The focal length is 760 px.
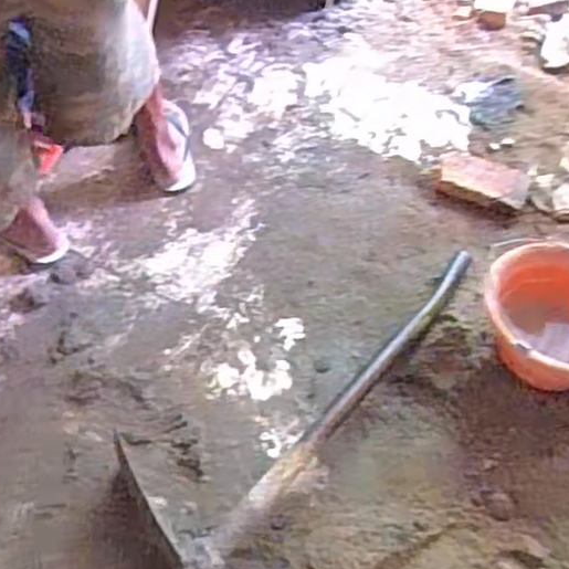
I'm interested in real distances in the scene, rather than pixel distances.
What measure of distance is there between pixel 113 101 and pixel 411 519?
78.4 centimetres

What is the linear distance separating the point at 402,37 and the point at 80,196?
2.715ft

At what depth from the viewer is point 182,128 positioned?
1561mm

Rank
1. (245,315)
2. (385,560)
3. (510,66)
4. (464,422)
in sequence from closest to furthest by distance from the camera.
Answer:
(385,560)
(464,422)
(245,315)
(510,66)

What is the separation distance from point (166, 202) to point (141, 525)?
60.8cm

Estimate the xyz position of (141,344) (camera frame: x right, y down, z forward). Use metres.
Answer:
(-0.253, 0.104, 1.368)

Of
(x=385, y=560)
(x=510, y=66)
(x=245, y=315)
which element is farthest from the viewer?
(x=510, y=66)

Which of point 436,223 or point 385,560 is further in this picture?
point 436,223

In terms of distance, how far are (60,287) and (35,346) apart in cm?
11.5

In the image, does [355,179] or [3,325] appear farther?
[355,179]

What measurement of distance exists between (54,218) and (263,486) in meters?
0.665

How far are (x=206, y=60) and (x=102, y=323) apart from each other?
68.5 cm

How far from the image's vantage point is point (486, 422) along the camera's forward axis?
1.259 m

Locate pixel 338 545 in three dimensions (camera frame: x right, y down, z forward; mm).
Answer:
(82, 389, 1178)

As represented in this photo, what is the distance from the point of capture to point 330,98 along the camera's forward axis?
1.652 m

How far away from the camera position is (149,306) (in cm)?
140.9

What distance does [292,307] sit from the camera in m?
1.412

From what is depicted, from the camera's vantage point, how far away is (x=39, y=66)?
1.026 meters

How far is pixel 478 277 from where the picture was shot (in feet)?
4.550

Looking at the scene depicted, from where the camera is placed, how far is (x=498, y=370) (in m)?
1.278

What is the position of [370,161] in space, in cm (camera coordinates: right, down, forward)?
(18.2, -25.9, 157.6)

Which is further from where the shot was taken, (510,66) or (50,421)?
(510,66)

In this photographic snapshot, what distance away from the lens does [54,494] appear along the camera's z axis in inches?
48.99
